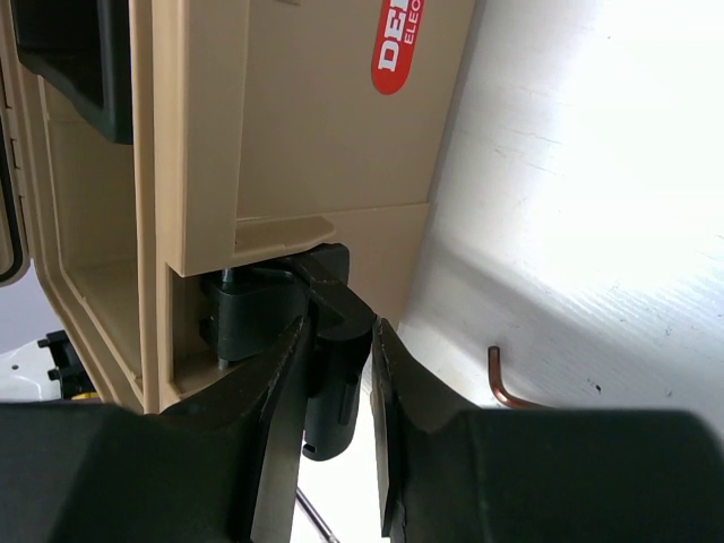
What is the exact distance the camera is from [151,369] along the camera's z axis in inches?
7.25

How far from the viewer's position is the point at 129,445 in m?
0.038

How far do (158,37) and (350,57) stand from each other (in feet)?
0.269

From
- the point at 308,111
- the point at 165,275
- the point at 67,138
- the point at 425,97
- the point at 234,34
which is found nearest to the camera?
the point at 234,34

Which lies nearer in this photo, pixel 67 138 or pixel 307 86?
pixel 307 86

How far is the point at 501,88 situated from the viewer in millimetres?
228

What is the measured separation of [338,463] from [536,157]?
1.014ft

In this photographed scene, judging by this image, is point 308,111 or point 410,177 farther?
point 410,177

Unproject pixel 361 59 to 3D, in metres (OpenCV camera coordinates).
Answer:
(0.000, -0.093, 0.188)

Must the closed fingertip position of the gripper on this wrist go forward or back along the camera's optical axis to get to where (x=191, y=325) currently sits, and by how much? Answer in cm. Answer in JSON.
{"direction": "forward", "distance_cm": 2.5}

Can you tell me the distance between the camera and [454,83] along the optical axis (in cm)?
24.0

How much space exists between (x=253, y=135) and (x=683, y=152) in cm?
17.2

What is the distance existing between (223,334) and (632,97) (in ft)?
0.641

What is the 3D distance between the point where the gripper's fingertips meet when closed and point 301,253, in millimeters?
43

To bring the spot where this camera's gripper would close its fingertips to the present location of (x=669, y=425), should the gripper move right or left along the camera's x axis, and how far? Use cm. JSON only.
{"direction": "right", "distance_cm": 2.9}

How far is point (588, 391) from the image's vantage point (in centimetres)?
22.4

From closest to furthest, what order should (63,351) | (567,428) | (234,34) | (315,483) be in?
(567,428) → (234,34) → (315,483) → (63,351)

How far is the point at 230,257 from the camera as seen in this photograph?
15.3cm

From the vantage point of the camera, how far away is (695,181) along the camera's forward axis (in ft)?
0.583

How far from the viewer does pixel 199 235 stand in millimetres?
142

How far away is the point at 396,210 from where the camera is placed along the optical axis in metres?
0.245

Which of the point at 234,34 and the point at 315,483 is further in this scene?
the point at 315,483

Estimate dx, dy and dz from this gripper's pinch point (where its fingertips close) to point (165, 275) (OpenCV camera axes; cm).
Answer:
(-6.3, -1.8, 0.5)

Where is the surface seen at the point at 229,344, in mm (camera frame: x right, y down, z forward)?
(-49, 25, 164)

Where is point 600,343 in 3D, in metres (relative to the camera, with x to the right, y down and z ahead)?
(0.117, 0.032, 0.216)

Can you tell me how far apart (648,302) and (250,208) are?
0.584 ft

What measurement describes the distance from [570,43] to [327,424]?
197 mm
